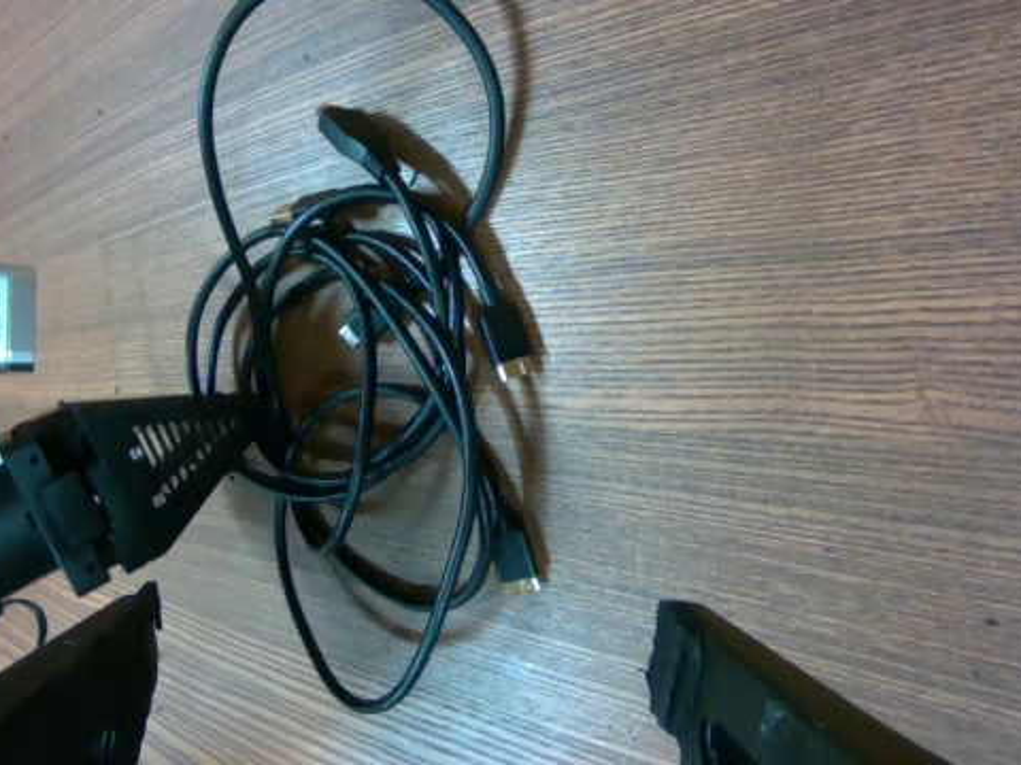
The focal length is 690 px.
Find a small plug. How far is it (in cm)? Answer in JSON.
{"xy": [503, 326], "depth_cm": 24.8}
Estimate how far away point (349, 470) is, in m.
0.306
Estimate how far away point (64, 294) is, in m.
0.454
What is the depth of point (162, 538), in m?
0.268
